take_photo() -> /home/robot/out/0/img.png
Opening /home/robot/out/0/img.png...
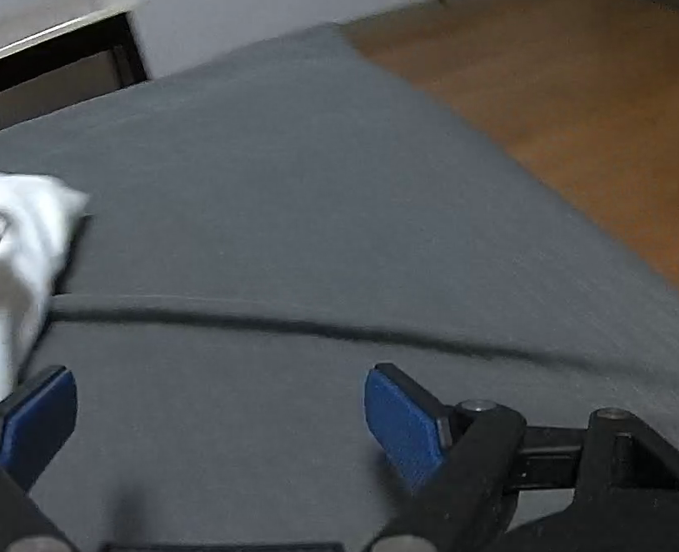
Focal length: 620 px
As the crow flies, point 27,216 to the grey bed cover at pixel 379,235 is 17.1cm.
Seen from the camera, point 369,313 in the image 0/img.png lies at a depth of 24.8cm.
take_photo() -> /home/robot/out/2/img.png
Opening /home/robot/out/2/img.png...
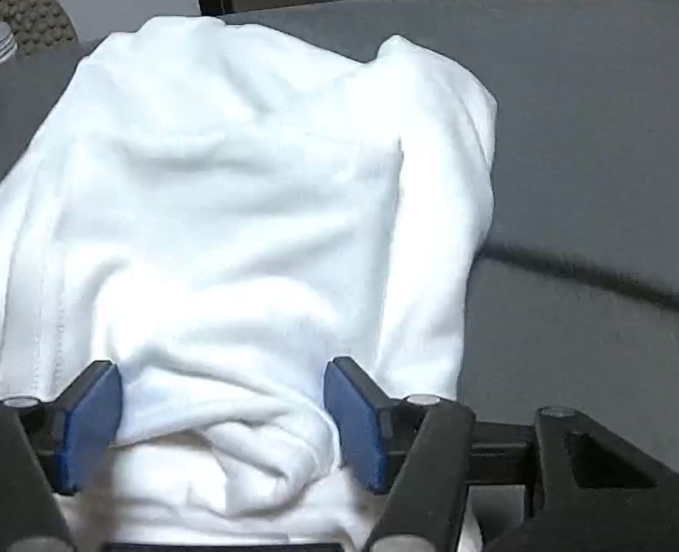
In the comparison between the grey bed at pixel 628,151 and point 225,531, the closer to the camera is point 225,531.
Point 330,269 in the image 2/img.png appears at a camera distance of 16.6cm.
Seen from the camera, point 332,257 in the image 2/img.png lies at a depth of 16.8cm.
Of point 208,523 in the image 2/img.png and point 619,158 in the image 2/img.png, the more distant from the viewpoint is point 619,158 in the image 2/img.png.
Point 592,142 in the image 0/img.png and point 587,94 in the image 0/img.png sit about 21.7cm from each other.
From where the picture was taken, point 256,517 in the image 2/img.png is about 13.4cm away.
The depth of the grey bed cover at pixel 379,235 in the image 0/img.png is 28.7cm.
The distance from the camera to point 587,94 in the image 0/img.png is 133.9cm.
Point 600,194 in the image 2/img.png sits 24.8cm from the camera.
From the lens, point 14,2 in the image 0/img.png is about 117.5cm away.
